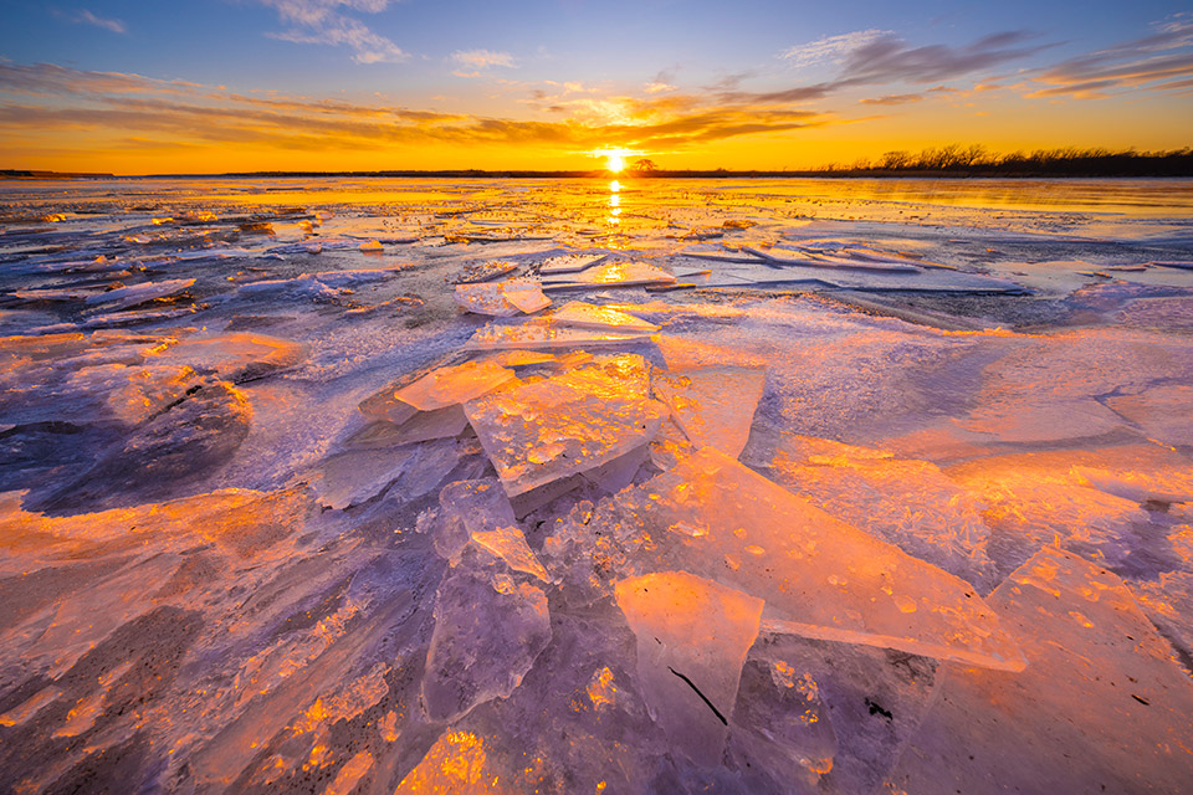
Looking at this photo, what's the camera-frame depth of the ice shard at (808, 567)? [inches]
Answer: 29.2
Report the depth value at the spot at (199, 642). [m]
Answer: 0.675
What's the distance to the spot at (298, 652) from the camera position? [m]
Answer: 0.668
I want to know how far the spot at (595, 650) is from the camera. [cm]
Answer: 66.9
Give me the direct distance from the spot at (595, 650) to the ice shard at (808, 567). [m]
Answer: 0.339
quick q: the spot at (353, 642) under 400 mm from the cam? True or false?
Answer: False.
